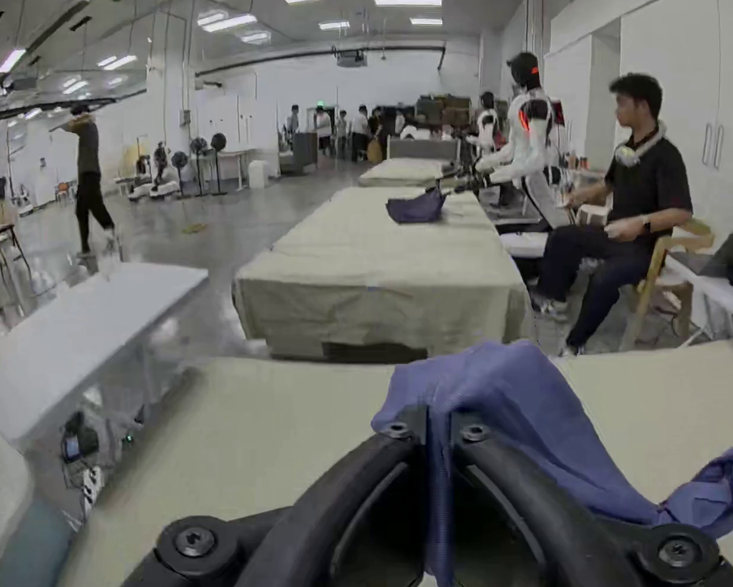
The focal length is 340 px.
### I'd like the distance from the camera to pixel (525,124).
5.3 ft

### Give me the range from the camera to pixel (154,177).
19.2 ft

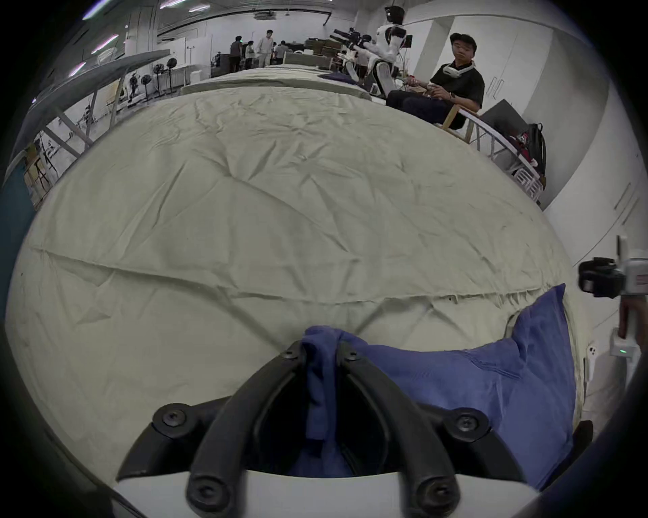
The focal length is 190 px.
### I'd like the distance from the camera to pixel (469,221).
0.7 ft

### Give me the range from the camera to pixel (355,217).
0.5 ft

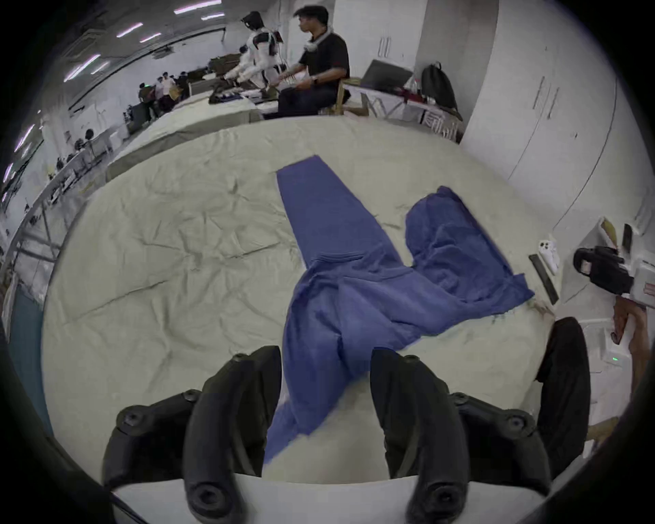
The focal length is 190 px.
### I'd like the distance from the camera to pixel (303,278).
0.8 ft

### Give me the range from the camera to pixel (319,361).
0.6 ft

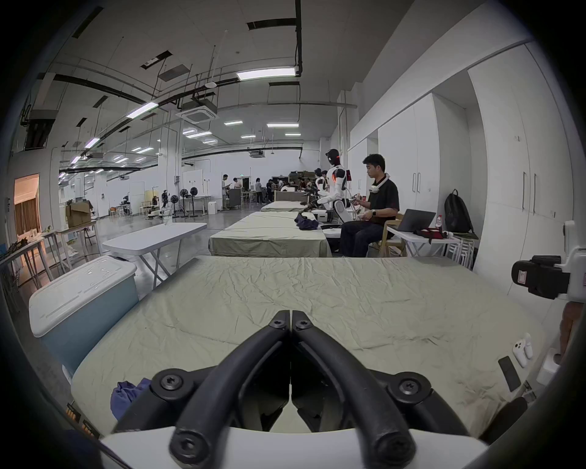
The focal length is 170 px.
### I'd like the distance from the camera to pixel (322,104).
16.5 ft

### Give me the range from the camera to pixel (421,110).
4.8 ft

